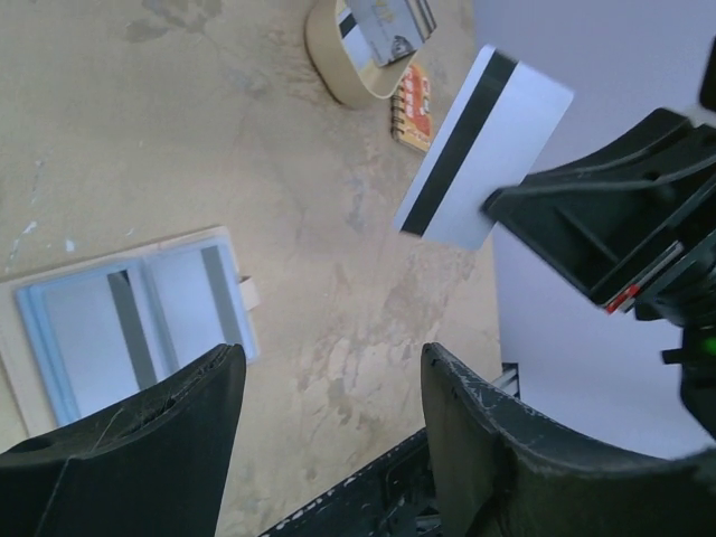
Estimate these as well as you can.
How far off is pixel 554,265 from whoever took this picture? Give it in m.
0.250 m

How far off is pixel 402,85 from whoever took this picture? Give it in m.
0.546 m

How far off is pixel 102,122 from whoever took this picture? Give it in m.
0.291 m

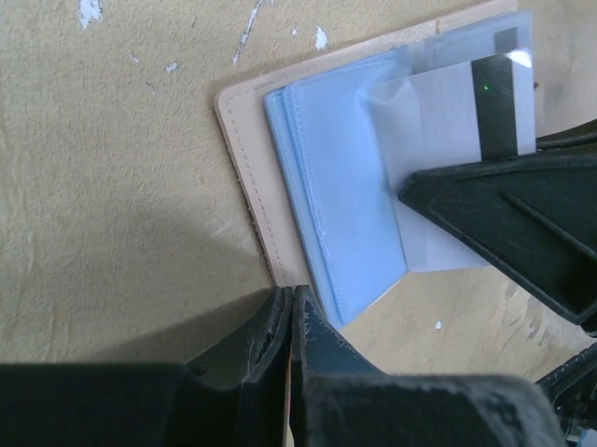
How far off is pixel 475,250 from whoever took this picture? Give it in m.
0.152 m

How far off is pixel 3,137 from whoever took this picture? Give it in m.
0.095 m

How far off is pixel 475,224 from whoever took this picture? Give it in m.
0.149 m

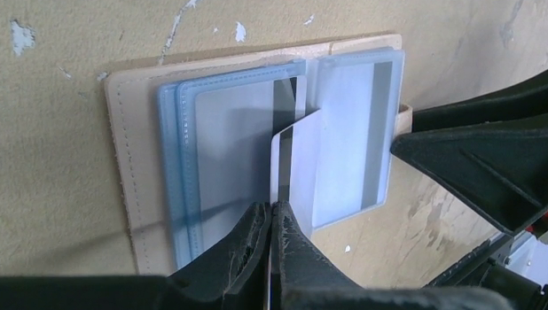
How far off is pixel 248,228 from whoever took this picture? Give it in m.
0.110 m

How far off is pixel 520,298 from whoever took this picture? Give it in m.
0.406 m

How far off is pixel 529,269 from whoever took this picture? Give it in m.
0.668 m

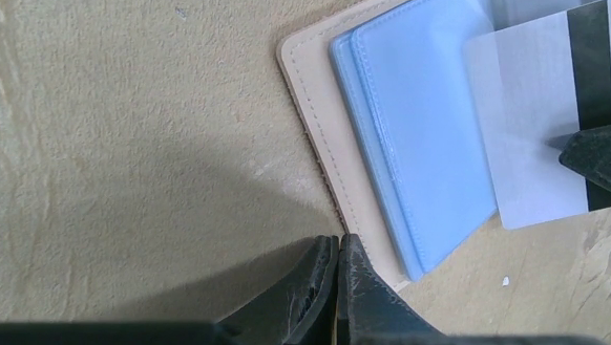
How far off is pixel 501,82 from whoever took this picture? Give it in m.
0.152 m

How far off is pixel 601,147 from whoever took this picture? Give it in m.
0.141 m

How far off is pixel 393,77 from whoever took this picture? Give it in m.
0.141 m

